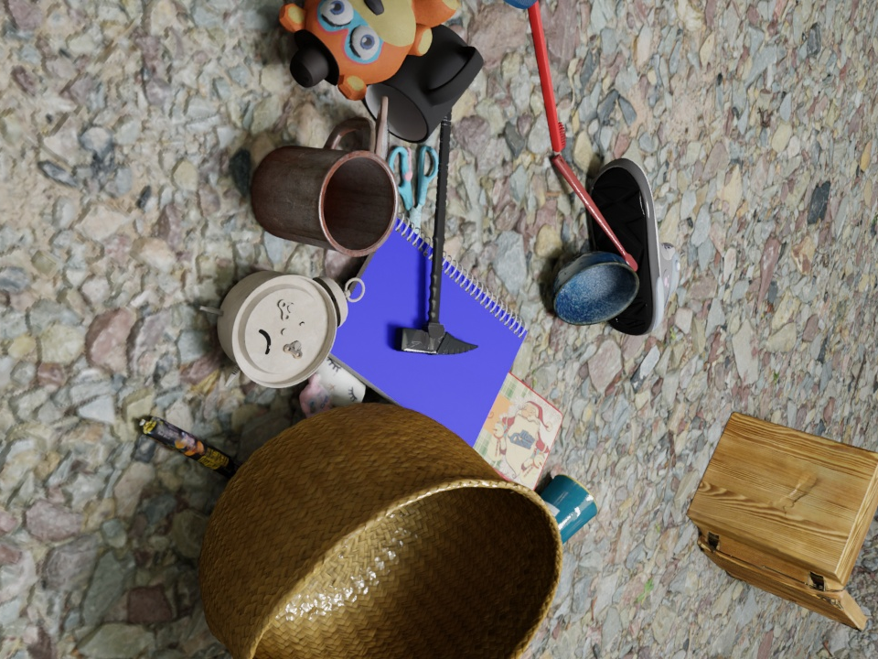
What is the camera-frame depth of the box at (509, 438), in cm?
95.8
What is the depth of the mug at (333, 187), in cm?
74.7
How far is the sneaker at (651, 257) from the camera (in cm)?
117.6
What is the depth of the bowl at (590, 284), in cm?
110.2
